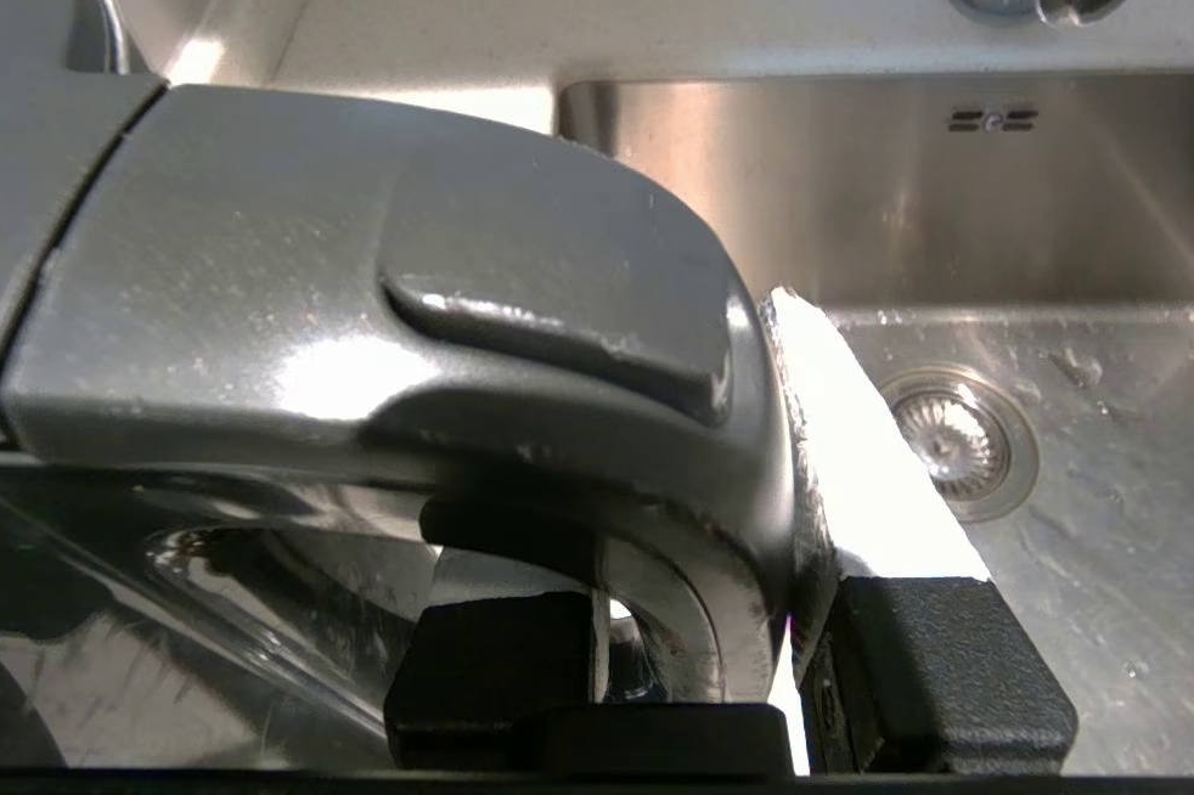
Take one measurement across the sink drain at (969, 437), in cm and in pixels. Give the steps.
True size ≈ 11.1 cm
Edges: (925, 367), (1014, 507)
Apparent size = √((1014 − 925)² + (507 − 367)²) = 166 px
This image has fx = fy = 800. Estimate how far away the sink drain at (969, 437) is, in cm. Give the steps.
Distance = focal length × true size / apparent size = 800 × 11.1 / 166 = 53.5 cm
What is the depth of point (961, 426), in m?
0.544
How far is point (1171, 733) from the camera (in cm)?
44.2
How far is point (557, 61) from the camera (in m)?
0.429
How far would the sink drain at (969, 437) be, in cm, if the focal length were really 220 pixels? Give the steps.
Distance = focal length × true size / apparent size = 220 × 11.1 / 166 = 14.7 cm
